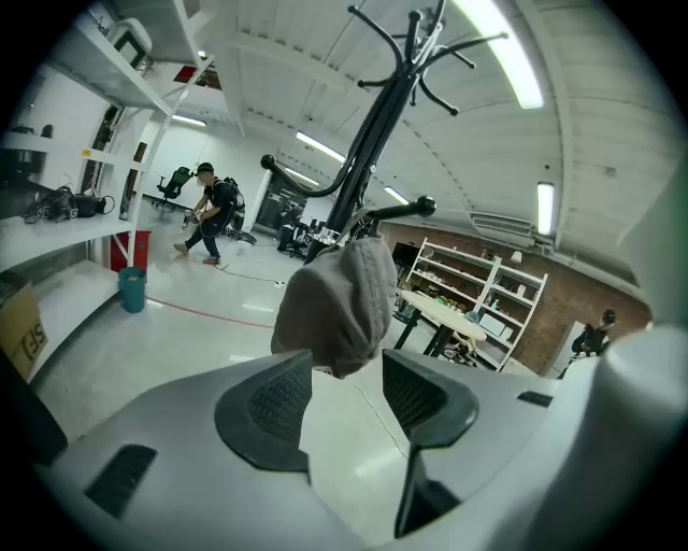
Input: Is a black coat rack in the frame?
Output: yes
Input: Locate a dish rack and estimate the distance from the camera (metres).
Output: No dish rack in view, so I can't say.
